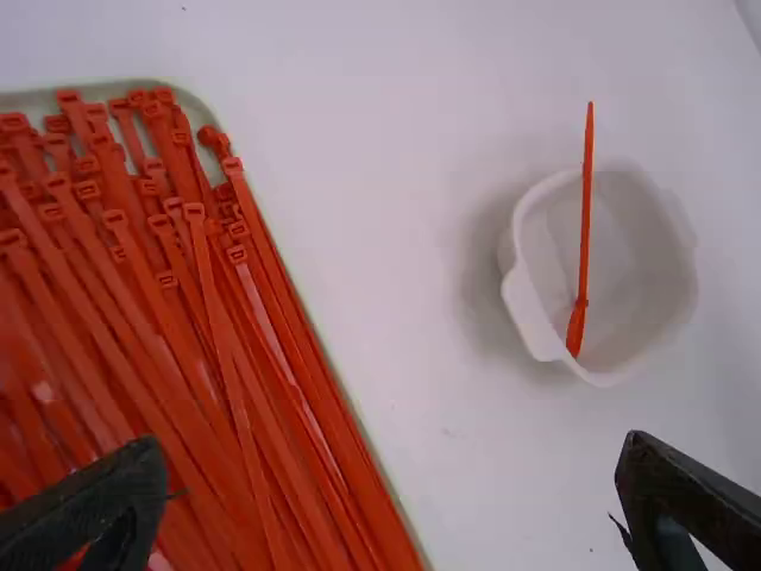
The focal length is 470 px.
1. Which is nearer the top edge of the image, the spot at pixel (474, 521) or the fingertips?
The fingertips.
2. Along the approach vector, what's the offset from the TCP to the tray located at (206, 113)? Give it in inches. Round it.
7 inches.
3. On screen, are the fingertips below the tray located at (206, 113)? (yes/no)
Yes.
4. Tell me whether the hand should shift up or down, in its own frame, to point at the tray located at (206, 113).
Up.
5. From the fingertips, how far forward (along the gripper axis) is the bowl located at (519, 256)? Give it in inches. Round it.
8 inches.
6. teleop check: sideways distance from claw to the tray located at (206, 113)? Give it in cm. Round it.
Left: 10 centimetres.
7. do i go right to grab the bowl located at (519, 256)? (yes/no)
Yes.
